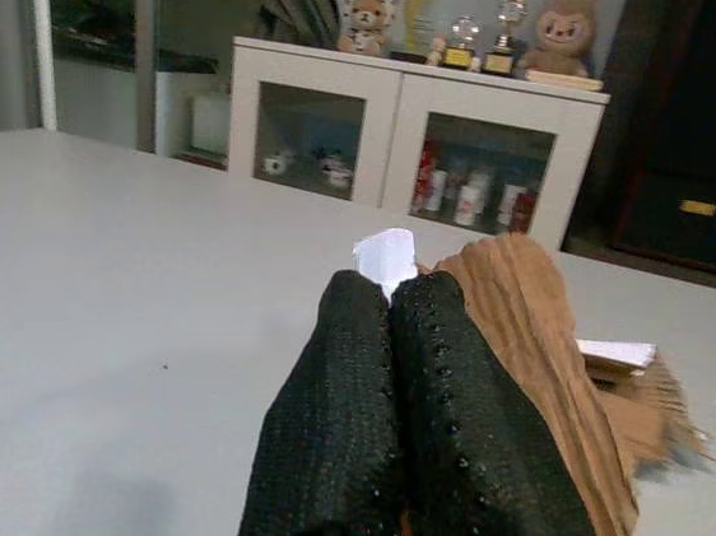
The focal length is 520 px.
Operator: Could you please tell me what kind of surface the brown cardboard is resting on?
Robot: A plain white tabletop
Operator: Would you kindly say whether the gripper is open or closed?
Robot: The gripper is closed, with its two dark fingers together at the tips.
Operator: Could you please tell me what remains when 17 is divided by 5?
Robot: A remainder of 2
Operator: From this vantage point, how far off is the white cabinet near (414, 143), in centimeters?
Robot: 97.7 cm
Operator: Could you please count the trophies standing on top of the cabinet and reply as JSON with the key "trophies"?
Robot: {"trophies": 2}
